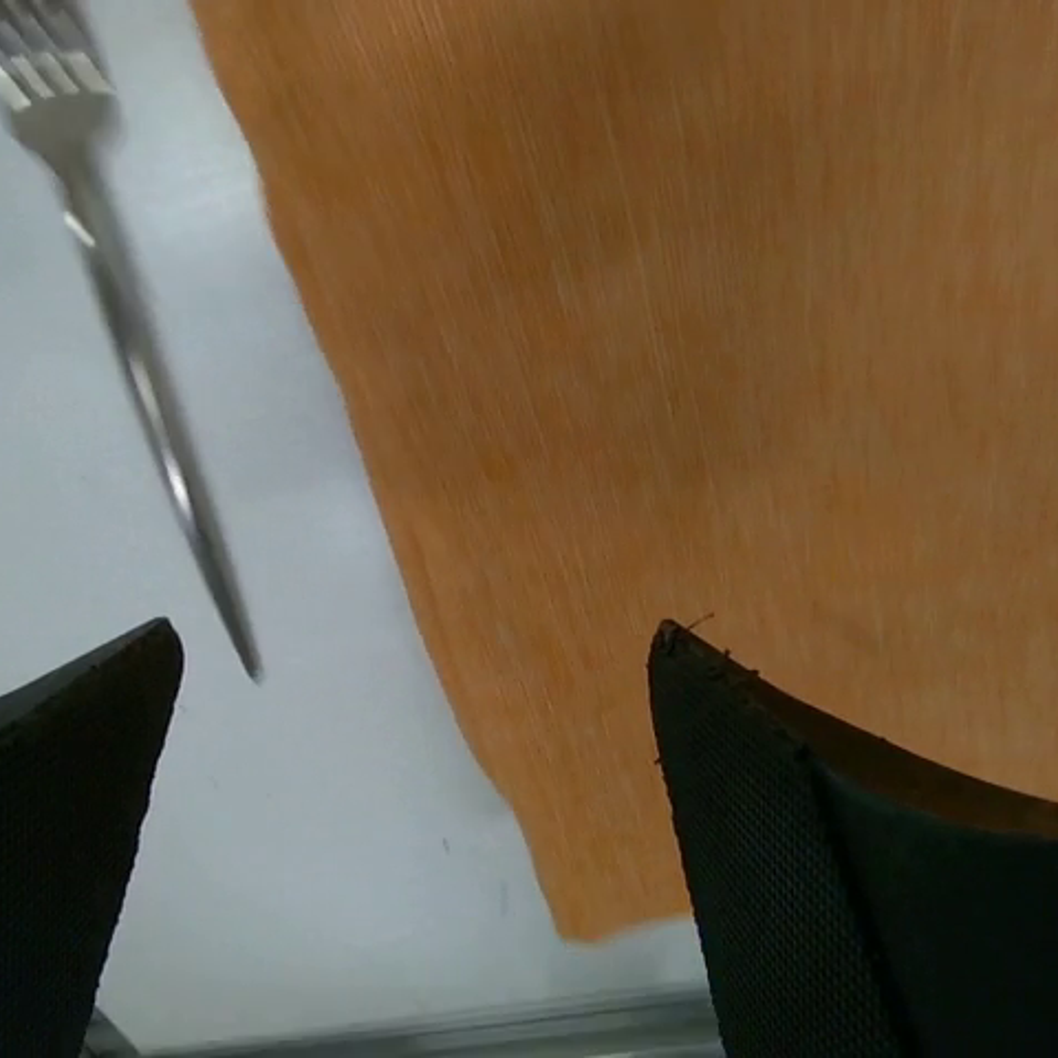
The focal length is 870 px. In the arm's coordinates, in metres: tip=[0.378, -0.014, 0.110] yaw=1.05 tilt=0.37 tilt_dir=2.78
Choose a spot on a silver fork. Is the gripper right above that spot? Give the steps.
Silver fork: pixel (42, 71)
Where the gripper would land: (443, 433)
Error right in the picture ≈ -0.094 m
Error up in the picture ≈ 0.083 m
Picture right, in the arm's axes = (cos(yaw), sin(yaw)) = (cos(1.05), sin(1.05)) = (0.498, 0.867)
Picture up, in the arm's axes = (-sin(yaw), cos(yaw)) = (-0.867, 0.498)
Move = error right × picture right + error up × picture up = -0.094 × (0.498, 0.867) + 0.083 × (-0.867, 0.498) = (-0.119, -0.040) m
Target = tip + move = (0.378, -0.014) + (-0.119, -0.040) = (0.259, -0.054) m
Distance to move = √((-0.119)² + (-0.040)²) = 0.126 m
Lined up (within 0.02 m)? 0.126 ≥ 0.02, so no
